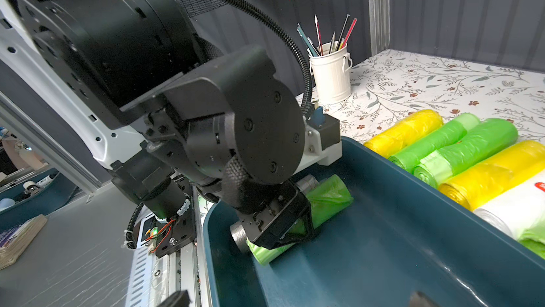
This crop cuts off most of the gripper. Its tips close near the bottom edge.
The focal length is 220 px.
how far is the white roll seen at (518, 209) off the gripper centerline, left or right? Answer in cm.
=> right by 22 cm
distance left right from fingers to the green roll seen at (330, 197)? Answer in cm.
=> right by 4 cm
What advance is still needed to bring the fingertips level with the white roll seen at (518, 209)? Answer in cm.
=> 13 cm
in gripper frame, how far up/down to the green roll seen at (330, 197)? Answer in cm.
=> down by 6 cm
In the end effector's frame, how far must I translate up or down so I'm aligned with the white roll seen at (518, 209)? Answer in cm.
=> down by 4 cm
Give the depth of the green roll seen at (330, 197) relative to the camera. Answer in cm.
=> 28 cm
